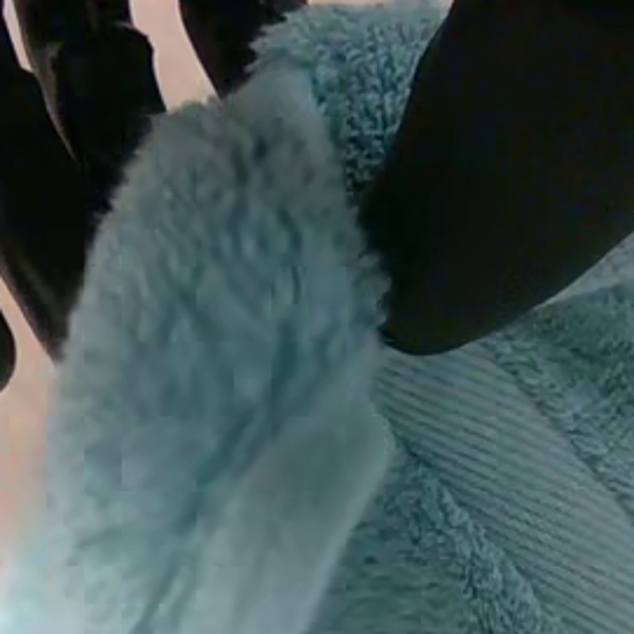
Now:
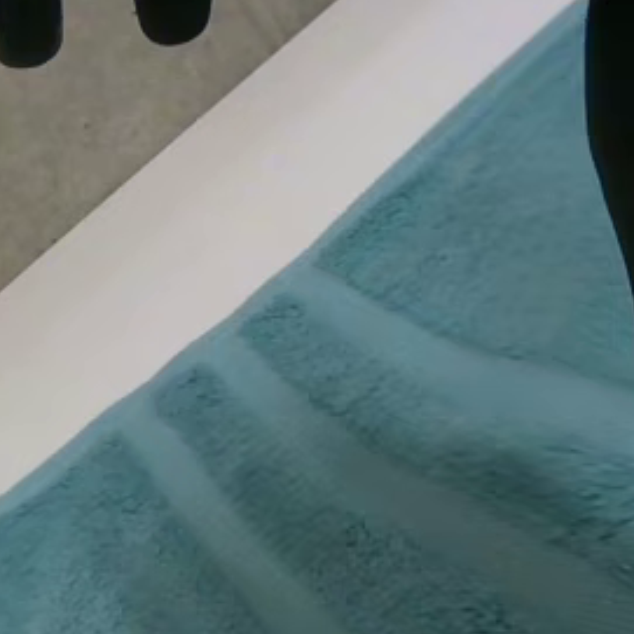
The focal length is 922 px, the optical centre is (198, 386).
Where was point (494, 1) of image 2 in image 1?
out of view
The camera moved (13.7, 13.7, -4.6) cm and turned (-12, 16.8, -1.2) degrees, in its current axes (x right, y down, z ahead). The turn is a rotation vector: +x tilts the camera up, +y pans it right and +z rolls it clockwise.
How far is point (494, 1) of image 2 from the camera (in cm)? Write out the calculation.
Match in image 1: out of view, so can't triangulate
Depth by eye ≈ 47.2 cm
